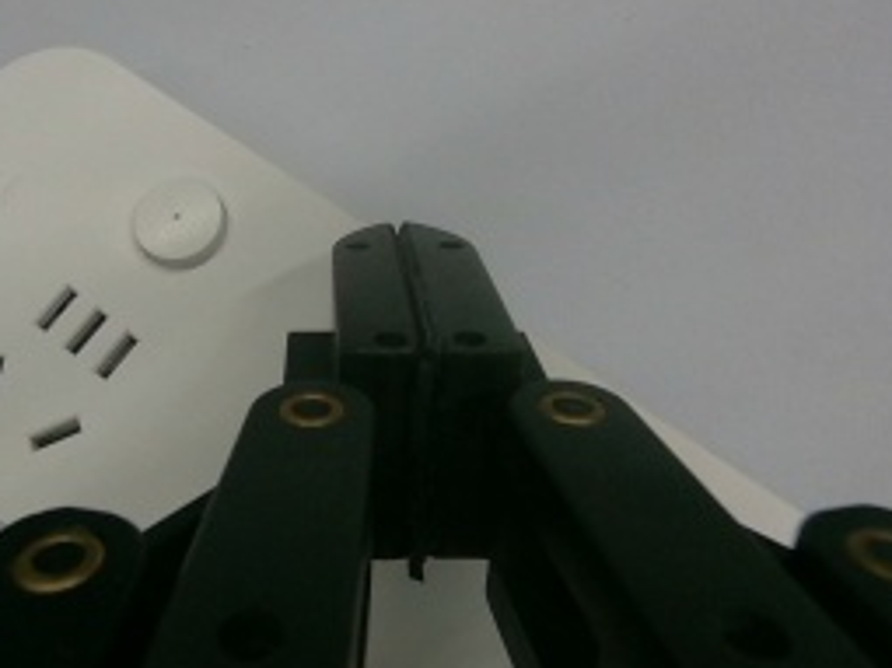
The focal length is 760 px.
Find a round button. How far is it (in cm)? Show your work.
Location: (180, 222)
Endpoints: (134, 222), (225, 222)
Span in pixels = 225 - 134 = 91 px
Physical span ~ 1.4 cm
Depth = focal length * physical span / span in pixels = 760 * 1.4 / 91 = 11.7 cm
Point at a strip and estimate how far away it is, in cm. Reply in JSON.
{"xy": [36, 278], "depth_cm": 11.8}
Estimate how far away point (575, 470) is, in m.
0.068
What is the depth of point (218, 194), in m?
0.121
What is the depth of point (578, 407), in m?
0.079
